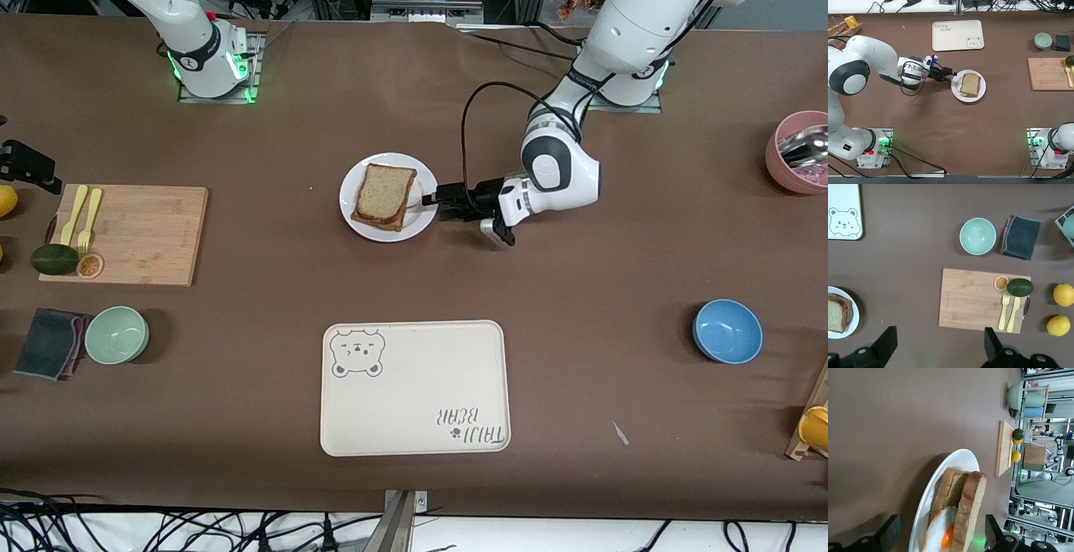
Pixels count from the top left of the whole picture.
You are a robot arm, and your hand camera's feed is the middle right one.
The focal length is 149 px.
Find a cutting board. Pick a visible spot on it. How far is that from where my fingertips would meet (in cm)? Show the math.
Where the fingertips would meet: at (942, 330), depth ~ 16.4 cm
Cutting board: at (981, 298), depth ~ 56.8 cm
Ahead = object depth - fingertip depth = 56.8 - 16.4 = 40.4 cm
Right of the fingertips ~ 12.5 cm
Down from the fingertips ~ 2.5 cm
Straight-line distance = sqrt(ahead**2 + right**2 + down**2) = sqrt(40.4**2 + 12.5**2 + 2.5**2) = 42.4 cm
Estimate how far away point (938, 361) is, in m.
0.644
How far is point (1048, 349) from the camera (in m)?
0.615
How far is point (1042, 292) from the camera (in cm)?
57.0
